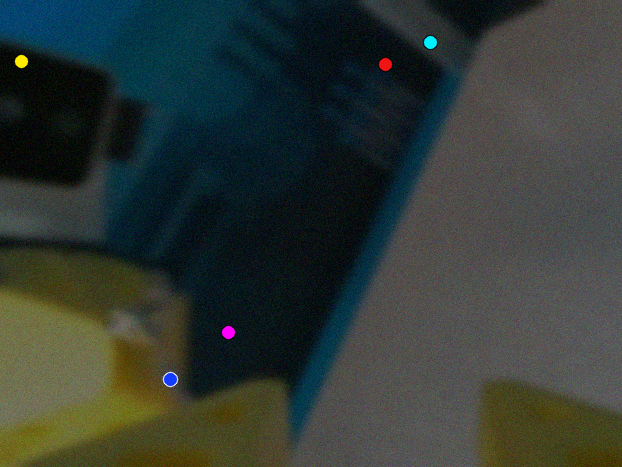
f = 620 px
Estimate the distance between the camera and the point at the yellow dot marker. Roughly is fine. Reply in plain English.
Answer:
Maybe 20 cm.
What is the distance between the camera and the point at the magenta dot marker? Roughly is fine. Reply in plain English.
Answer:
Approximately 80 cm.
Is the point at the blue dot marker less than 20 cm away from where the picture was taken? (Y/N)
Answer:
Y
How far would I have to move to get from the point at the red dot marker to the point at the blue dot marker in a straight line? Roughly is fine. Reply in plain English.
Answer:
Roughly 81 cm.
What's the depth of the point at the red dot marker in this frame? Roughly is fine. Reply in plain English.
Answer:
90 cm from the camera.
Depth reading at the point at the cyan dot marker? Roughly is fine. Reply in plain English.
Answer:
Maybe 91 cm.
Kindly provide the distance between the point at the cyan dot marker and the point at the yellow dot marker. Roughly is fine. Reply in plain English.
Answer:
Close to 79 cm.
